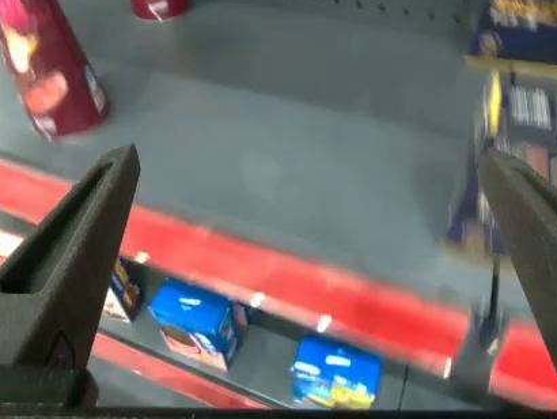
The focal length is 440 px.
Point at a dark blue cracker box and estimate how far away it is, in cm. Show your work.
Position in the image: (334, 370)
Edges: (294, 366), (378, 387)
Size in pixels = √((378 − 294)² + (387 − 366)²) = 87 px
Real size ≈ 10.1 cm
Distance = focal length × real size / size in pixels = 440 × 10.1 / 87 = 51.1 cm
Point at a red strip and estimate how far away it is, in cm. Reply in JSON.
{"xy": [154, 369], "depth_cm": 69.6}
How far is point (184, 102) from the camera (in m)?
0.408
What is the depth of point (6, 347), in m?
0.064
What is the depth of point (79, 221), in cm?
9.3
